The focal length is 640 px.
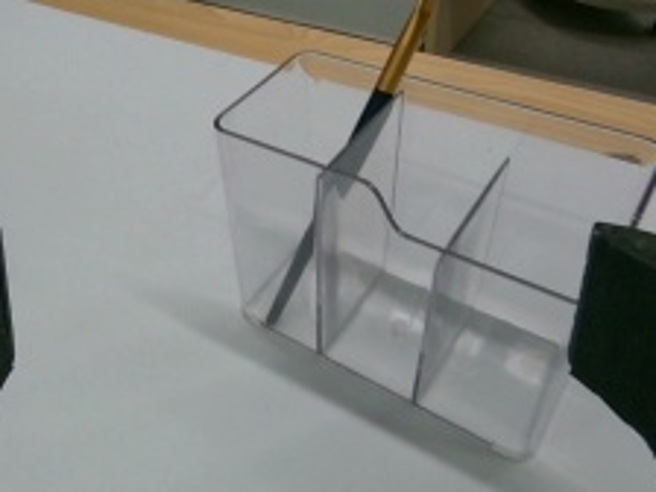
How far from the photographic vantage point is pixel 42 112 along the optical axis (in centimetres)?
39.8

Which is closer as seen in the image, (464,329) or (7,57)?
(464,329)

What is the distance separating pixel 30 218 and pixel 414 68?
0.938 ft

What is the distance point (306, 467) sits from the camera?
232 millimetres

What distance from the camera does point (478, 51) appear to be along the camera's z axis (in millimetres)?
1650

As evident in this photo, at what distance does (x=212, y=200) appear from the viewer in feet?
1.10

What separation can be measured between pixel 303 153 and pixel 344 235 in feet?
0.20

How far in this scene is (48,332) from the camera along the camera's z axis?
0.27 metres

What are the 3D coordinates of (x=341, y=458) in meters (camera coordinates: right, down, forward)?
(0.004, 0.076, 0.235)

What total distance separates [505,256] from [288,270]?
82mm

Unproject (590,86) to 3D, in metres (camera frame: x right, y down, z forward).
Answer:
(0.586, -0.365, 1.523)

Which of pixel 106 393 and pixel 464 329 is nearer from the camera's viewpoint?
pixel 464 329

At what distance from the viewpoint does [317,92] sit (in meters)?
0.25

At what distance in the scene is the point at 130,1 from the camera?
0.56 metres

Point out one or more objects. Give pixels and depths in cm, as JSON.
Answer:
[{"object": "box", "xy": [434, 256], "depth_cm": 19.2}]

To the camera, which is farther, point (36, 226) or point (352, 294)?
point (36, 226)

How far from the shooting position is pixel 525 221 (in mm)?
239

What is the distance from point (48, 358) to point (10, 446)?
0.134 ft
